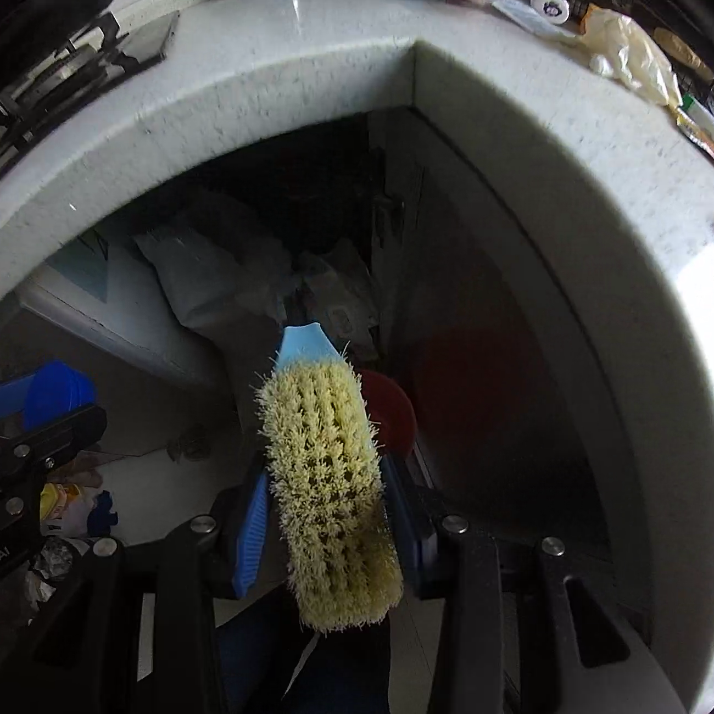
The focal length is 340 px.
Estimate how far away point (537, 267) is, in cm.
13.0
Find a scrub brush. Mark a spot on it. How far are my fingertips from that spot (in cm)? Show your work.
Where the fingertips would meet: pixel (331, 466), depth ≈ 12.9 cm
Scrub brush: pixel (346, 578), depth ≈ 9.0 cm
Ahead = object depth - fingertip depth = 9.0 - 12.9 = -3.9 cm
Right of the fingertips ≈ 0.4 cm
Down from the fingertips ≈ 2.6 cm
Straight-line distance = √(ahead² + right² + down²) = √((-3.9)² + 0.4² + 2.6²) = 4.7 cm
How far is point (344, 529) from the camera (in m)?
0.095
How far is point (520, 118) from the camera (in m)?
0.090
